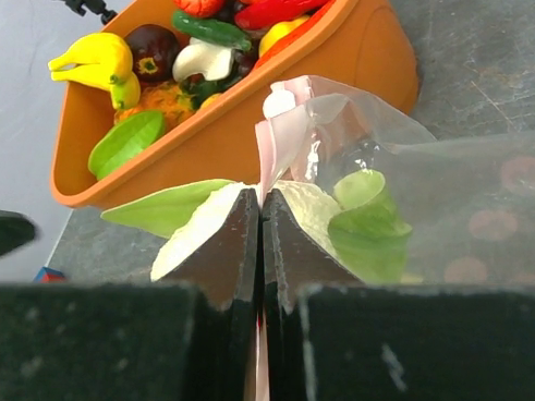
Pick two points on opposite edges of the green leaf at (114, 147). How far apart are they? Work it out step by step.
Actual size ≈ 9.6 cm
Edge pixels: (88, 166), (162, 114)
Apparent size = √((162 - 88)² + (166 - 114)²) = 90 px
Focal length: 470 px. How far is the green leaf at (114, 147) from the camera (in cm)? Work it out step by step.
Depth = focal length · actual size / apparent size = 470 · 9.6 / 90 = 50.1 cm
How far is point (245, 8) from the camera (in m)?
0.540
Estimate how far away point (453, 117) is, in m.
0.428
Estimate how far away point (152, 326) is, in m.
0.032
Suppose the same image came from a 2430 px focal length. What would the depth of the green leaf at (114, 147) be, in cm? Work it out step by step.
Depth = focal length · actual size / apparent size = 2430 · 9.6 / 90 = 259.2 cm
